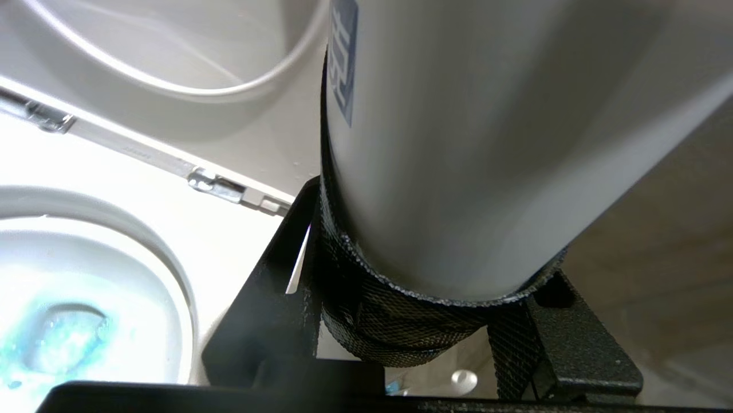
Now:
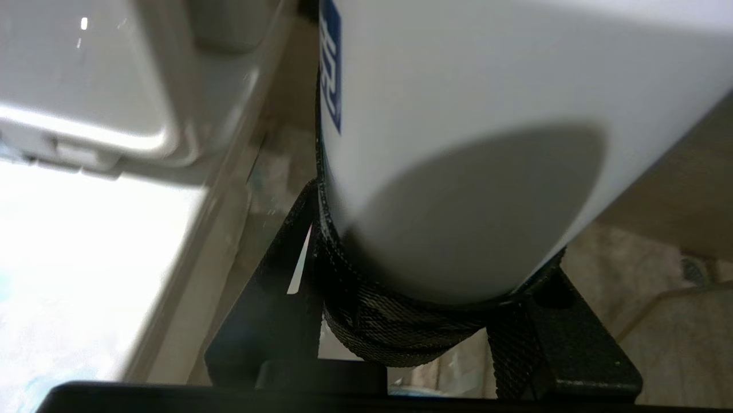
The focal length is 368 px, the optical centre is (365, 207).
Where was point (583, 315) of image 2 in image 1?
on the gripper
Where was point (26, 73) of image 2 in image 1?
[291, 178]
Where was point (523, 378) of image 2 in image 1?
on the gripper
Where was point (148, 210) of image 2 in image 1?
hidden
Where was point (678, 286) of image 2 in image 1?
hidden
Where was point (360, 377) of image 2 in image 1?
on the gripper
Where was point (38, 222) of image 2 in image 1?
[250, 235]
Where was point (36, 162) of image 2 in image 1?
[247, 205]
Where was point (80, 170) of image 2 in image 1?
[265, 212]
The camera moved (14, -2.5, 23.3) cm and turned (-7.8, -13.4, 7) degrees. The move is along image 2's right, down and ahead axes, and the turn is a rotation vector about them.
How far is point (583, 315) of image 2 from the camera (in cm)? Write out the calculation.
Same point in image 1: it moves with the camera, so can't triangulate
Depth by eye ≈ 7.9 cm
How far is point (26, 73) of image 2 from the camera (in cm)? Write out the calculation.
Same point in image 1: (291, 178)
Lens distortion: small
With the camera's turn undone = (291, 178) rotated by (7.8, 13.4, -7) degrees = (371, 132)
Shift in x = 371 - 26 = 345 px
Pixels from centre = 371 - 365 = 6 px
Depth = (focal length × move right - pixels from centre × move ahead) / shift = (368 × 14 - 6 × 23.3) / 345 = (5152 - 139.8) / 345 = 5012.2 / 345 = 14.5 cm
